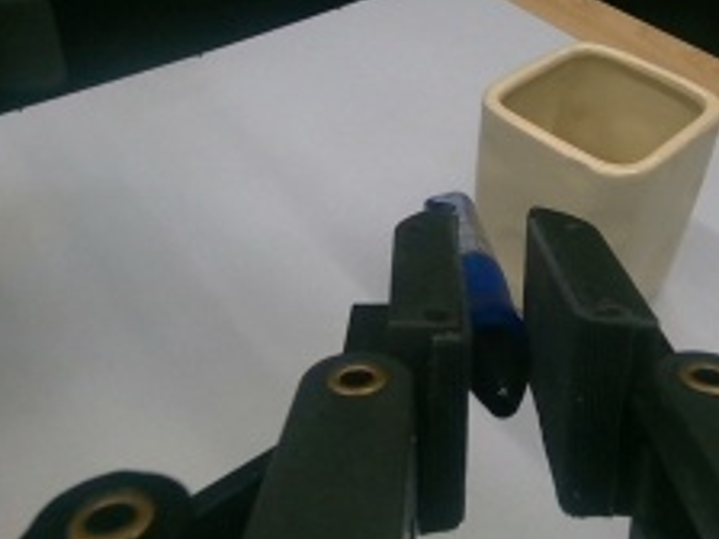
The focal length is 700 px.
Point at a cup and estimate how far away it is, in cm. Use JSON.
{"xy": [601, 123], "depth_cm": 34.1}
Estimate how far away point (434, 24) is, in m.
0.566
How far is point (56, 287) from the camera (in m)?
0.356
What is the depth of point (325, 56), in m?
0.526
